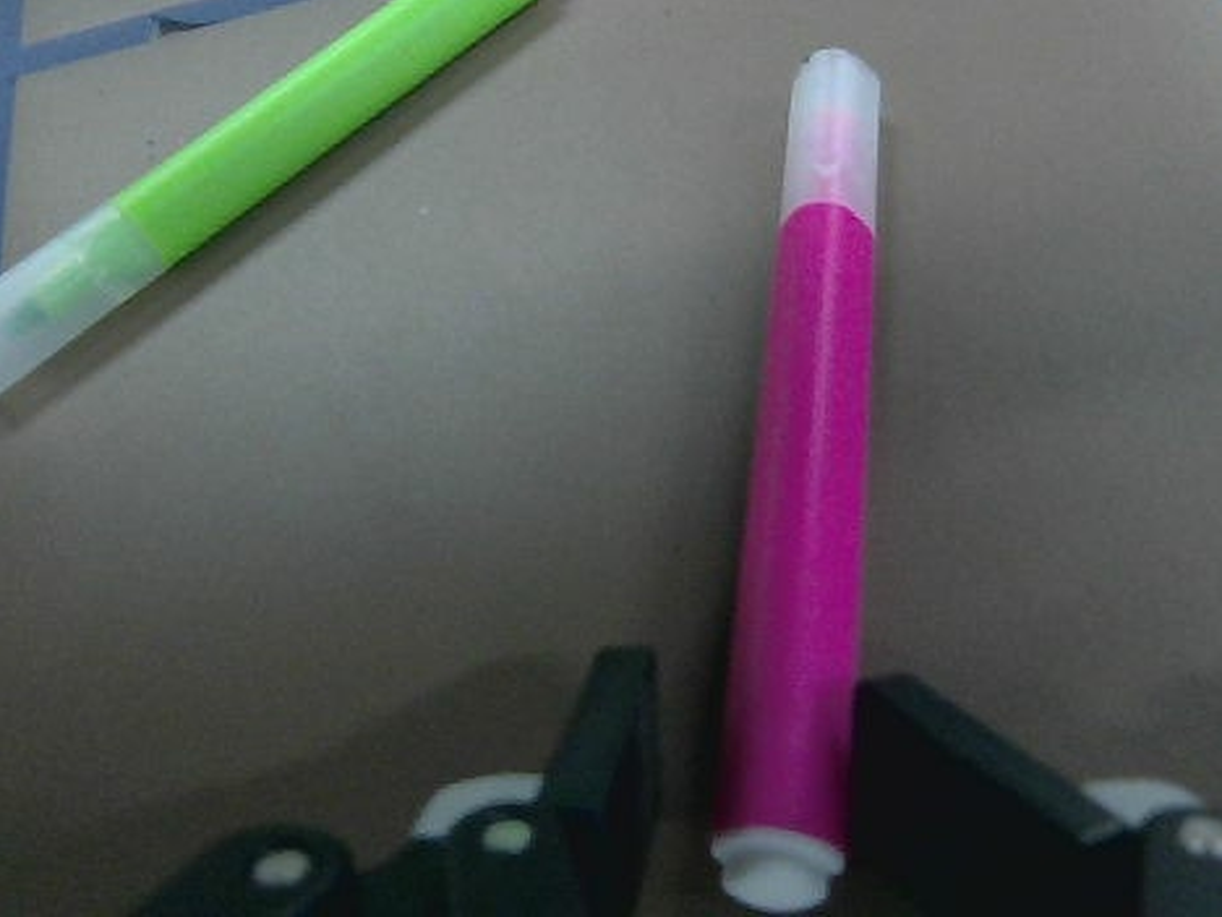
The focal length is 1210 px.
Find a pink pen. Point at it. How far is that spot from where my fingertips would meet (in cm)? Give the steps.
Where the fingertips would meet: pixel (757, 727), depth ≈ 16.0 cm
Pink pen: pixel (782, 811), depth ≈ 13.8 cm
Forward = object depth - fingertip depth = 13.8 - 16.0 = -2.2 cm
Right of the fingertips ≈ 0.1 cm
Down from the fingertips ≈ 0.2 cm
Distance = √(forward² + right² + down²) = √((-2.2)² + 0.1² + 0.2²) = 2.2 cm
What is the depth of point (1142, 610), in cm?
15.9
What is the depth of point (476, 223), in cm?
21.7
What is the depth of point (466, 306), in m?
0.20
